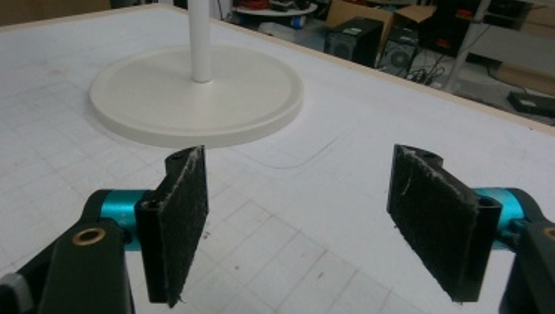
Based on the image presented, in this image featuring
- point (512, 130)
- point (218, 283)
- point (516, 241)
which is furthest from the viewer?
point (512, 130)

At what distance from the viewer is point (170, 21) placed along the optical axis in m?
0.513

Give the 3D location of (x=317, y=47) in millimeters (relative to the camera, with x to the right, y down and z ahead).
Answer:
(280, -782, 2321)

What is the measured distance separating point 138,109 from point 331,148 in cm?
16.7

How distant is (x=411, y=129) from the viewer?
0.302 meters

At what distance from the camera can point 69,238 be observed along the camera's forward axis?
60mm

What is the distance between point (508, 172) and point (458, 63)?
169.8cm

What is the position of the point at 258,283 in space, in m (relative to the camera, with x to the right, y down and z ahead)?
(-0.010, 0.065, 0.166)

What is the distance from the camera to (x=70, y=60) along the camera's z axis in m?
0.365

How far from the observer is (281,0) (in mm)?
2561

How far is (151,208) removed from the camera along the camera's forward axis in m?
0.068

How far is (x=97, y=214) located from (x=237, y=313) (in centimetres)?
10.4

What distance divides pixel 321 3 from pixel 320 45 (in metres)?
0.681

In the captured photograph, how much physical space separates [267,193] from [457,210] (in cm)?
15.3

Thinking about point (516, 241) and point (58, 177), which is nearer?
point (516, 241)

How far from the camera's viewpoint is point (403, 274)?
17.8cm

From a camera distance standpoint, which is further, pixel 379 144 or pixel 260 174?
pixel 379 144

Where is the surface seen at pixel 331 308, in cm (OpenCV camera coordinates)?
(2.6, 7.4, 15.9)

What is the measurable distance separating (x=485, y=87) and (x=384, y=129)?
218.6 centimetres

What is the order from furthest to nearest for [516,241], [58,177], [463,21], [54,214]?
1. [463,21]
2. [58,177]
3. [54,214]
4. [516,241]

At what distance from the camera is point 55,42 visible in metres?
0.406

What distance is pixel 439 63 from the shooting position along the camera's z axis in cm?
233.7

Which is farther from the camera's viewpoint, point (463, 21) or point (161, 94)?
point (463, 21)
